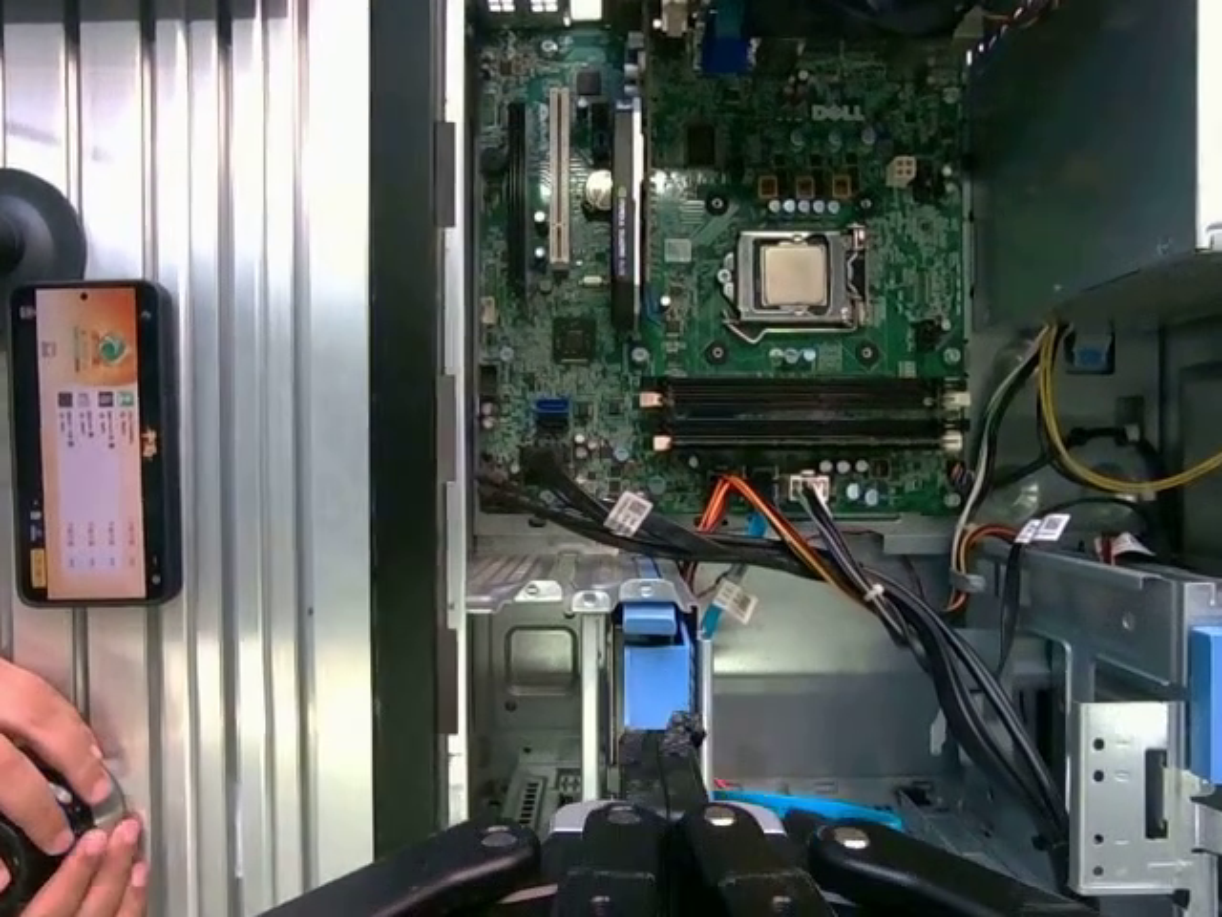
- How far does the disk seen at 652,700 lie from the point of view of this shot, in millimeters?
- 238 mm
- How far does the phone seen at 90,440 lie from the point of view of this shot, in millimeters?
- 382 mm
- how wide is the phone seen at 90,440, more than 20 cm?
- no
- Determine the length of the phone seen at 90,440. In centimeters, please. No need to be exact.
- 17 cm
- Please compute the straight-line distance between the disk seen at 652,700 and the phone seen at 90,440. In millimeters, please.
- 326 mm
